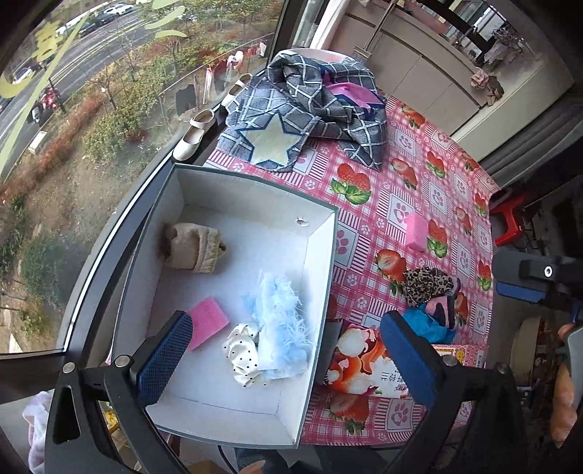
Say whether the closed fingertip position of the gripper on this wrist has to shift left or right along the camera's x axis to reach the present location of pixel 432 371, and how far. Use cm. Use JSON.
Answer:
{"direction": "right", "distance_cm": 5.3}

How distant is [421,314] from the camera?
1.013 feet

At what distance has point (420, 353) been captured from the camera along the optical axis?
0.070 meters

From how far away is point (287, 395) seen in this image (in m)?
0.240

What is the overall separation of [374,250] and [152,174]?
0.766 meters

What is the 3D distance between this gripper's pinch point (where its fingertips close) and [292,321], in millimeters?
127

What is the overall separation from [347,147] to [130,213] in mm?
697

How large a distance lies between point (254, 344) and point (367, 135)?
415mm

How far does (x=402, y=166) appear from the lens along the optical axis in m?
0.463

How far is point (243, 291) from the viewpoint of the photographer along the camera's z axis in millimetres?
297

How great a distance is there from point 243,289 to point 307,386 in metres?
0.154

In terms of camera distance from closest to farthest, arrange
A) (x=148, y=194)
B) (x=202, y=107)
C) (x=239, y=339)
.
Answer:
(x=239, y=339), (x=148, y=194), (x=202, y=107)

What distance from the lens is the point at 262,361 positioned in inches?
8.60

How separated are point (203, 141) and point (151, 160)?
22.1 centimetres

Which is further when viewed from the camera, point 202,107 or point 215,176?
point 202,107

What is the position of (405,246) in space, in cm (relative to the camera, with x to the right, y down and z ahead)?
(23.4, -0.4, 39.4)

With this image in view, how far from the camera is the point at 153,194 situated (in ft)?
2.181

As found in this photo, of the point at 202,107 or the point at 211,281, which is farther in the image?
the point at 202,107

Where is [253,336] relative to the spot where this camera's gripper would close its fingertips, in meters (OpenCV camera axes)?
(-0.038, 0.067, 0.115)

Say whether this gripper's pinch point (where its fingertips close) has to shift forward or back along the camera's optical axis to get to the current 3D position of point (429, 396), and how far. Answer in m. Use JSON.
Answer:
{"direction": "back", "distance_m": 0.077}

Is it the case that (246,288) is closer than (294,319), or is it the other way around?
(294,319)

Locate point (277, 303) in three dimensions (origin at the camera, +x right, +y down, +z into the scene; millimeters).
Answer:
(-10, 65, 261)

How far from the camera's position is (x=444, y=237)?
0.436 m

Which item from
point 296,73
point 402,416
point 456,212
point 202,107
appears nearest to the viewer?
point 402,416

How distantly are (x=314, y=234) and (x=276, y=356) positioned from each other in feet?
0.594

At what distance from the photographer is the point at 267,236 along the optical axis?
12.87 inches

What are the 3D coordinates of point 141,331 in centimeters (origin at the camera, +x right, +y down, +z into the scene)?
(-18.0, 10.3, 22.3)
